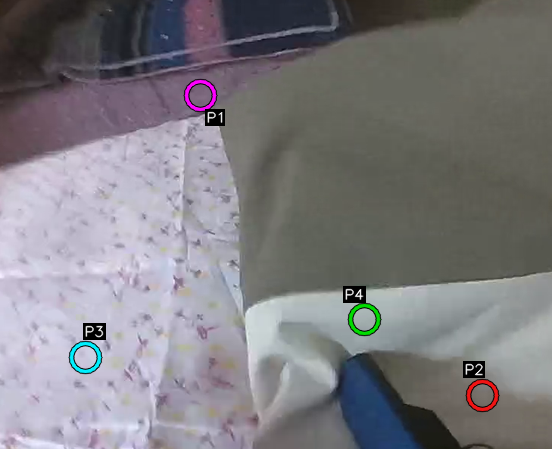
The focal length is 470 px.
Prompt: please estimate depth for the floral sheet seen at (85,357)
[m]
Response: Roughly 0.157 m

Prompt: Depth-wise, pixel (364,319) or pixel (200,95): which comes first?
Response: Pixel (364,319)

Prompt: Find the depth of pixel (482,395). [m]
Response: Roughly 0.110 m

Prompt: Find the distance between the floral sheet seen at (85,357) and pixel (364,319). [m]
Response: Roughly 0.104 m

